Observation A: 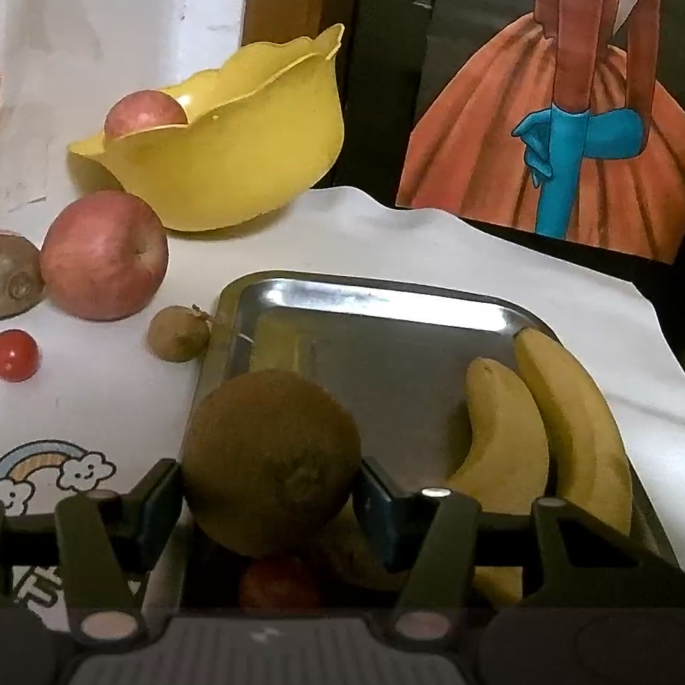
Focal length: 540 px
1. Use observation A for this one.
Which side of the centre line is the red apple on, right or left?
Left
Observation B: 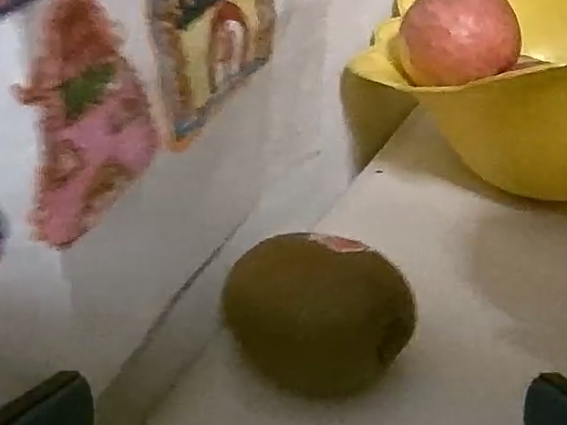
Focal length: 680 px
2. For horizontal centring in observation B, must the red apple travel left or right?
Left
